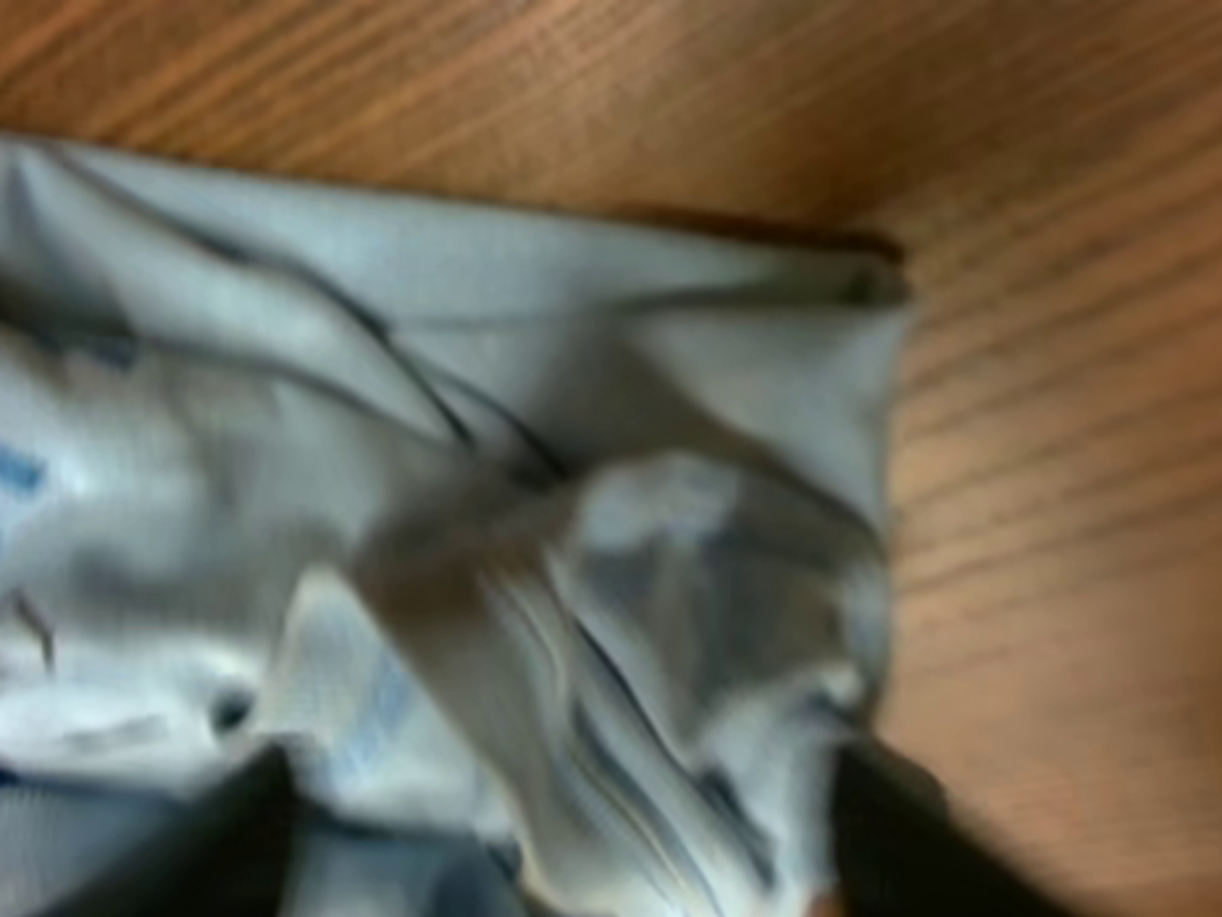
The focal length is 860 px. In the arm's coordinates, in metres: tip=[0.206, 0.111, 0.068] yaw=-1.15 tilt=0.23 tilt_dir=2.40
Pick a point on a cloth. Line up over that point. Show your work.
Cloth: pixel (371, 482)
Spot straight below the gripper: (633, 517)
Gap right in the picture ≈ -0.047 m
Gap up in the picture ≈ -0.001 m
Picture right, in the arm's axes = (cos(yaw), sin(yaw)) = (cos(-1.15), sin(-1.15)) = (0.408, -0.913)
Picture up, in the arm's axes = (-sin(yaw), cos(yaw)) = (0.913, 0.408)
Move = gap right × picture right + gap up × picture up = -0.047 × (0.408, -0.913) + (-0.001) × (0.913, 0.408) = (-0.020, 0.043) m
Target = tip + move = (0.206, 0.111) + (-0.020, 0.043) = (0.186, 0.154) m
Distance to move = √((-0.020)² + 0.043²) = 0.047 m
Lined up already (within 0.02 m)? 0.047 ≥ 0.02, so no
